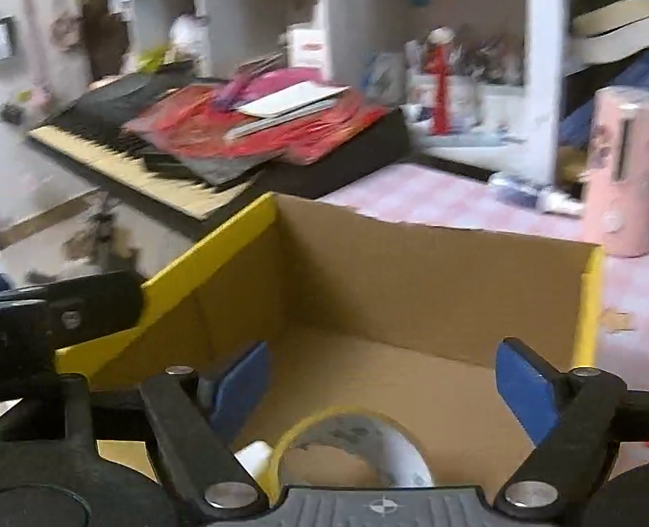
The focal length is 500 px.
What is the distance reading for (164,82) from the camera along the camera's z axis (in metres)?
1.093

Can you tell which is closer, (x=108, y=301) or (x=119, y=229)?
(x=108, y=301)

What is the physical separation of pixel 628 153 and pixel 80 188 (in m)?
2.648

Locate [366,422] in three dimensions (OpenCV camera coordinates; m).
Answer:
(0.020, 0.081, 0.248)

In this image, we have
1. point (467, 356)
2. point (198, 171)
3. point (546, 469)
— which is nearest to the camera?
point (546, 469)

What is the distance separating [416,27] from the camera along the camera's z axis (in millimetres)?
917

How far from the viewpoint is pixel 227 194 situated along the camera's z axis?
2.086ft

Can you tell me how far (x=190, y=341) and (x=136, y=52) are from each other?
49.38 inches

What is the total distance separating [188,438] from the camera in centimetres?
7.4

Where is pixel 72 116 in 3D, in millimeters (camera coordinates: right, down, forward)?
(-623, -343, 1103)

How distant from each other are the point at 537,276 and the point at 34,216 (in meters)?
2.641

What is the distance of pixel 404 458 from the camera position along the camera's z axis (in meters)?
0.242

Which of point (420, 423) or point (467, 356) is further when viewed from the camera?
point (467, 356)

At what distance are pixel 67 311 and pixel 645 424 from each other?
0.144 metres

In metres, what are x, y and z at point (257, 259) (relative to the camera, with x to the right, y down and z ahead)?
(-0.049, -0.003, 0.378)

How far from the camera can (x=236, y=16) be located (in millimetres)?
1085

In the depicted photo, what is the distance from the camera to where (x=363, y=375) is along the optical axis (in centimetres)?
37.1

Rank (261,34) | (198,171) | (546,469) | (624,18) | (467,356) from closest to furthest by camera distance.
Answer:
(546,469), (467,356), (624,18), (198,171), (261,34)

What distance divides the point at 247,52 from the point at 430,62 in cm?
51.1

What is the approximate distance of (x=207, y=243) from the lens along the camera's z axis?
12.88 inches

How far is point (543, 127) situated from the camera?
0.546 m

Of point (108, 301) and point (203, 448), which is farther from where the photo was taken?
point (108, 301)

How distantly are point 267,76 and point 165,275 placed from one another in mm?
664
